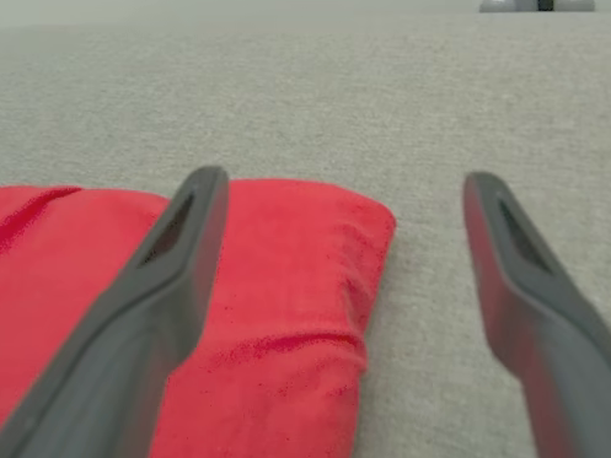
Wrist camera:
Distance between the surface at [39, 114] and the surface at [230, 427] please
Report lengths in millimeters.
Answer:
I'd say 279 millimeters.
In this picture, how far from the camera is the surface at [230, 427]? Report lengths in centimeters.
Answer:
Close to 15.2 centimeters.
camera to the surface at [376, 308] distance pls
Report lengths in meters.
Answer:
The surface at [376, 308] sits about 0.194 meters away.
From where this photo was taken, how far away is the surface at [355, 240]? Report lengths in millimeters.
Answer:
Looks like 193 millimeters.
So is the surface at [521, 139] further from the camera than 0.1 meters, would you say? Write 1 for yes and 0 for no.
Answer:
1
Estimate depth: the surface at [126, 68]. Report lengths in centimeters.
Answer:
Around 38.9 centimeters.
